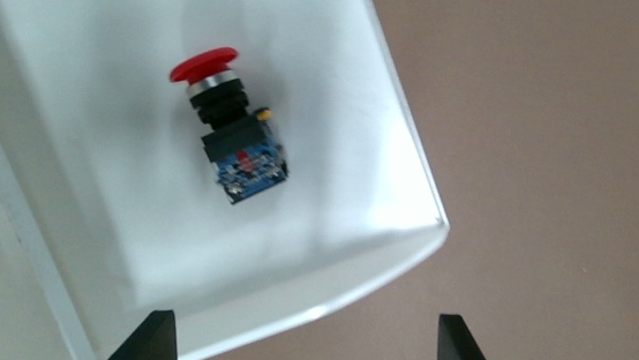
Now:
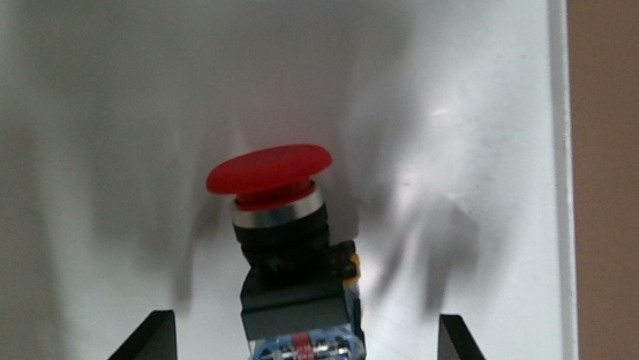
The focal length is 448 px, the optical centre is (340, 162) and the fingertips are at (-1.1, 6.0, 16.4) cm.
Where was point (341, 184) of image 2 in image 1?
[255, 77]
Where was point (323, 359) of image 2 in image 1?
[257, 165]
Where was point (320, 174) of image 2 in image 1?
[234, 63]
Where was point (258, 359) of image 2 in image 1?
[219, 174]
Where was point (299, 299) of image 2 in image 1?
[234, 130]
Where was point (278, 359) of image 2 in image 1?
[231, 171]
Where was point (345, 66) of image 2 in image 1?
[236, 13]
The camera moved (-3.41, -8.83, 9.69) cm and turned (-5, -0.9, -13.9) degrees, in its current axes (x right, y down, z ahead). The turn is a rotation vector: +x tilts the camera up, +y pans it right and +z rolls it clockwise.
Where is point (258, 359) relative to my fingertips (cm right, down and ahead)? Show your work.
Same point in image 1: (219, 174)
Lens distortion: small
Corrected for the turn = (219, 174) rotated by (5, 0.9, 13.9) degrees = (231, 107)
Shift in y = 107 - 359 = -252 px
Pixels from centre = 107 - 162 = -55 px
Depth = (focal length · move down - pixels from centre · move ahead) / shift = (448 · (-8.83) - (-55) · 9.69) / (-252) = (-3955.84 - (-532.95)) / (-252) = -3422.89 / (-252) = 13.6 cm
Right of the camera = (x - centre x) · depth / focal length = (258 - 340) · 13.6 / 448 = -2.5 cm
Down from the camera = (y - centre y) · depth / focal length = (359 - 162) · 13.6 / 448 = 6.0 cm
From the fingertips = (right, down, depth) - fingertips = (-2.5, 6.0, 13.6) - (-1.1, 6.0, 16.4) = (-1.4, 0.0, -2.8) cm
Between the fingers? maybe
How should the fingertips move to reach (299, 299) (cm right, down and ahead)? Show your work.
Same point in image 1: (234, 130)
Lens distortion: small
Corrected for the turn = (234, 130) rotated by (5, 0.9, 13.9) degrees = (256, 67)
Shift in y = 67 - 299 = -232 px
Pixels from centre = 67 - 162 = -95 px
Depth = (focal length · move down - pixels from centre · move ahead) / shift = (448 · (-8.83) - (-95) · 9.69) / (-232) = (-3955.84 - (-920.55)) / (-232) = -3035.29 / (-232) = 13.1 cm
Right of the camera = (x - centre x) · depth / focal length = (299 - 340) · 13.1 / 448 = -1.2 cm
Down from the camera = (y - centre y) · depth / focal length = (299 - 162) · 13.1 / 448 = 4.0 cm
From the fingertips = (right, down, depth) - fingertips = (-1.2, 4.0, 13.1) - (-1.1, 6.0, 16.4) = (-0.1, -2.0, -3.3) cm
Between the fingers? no
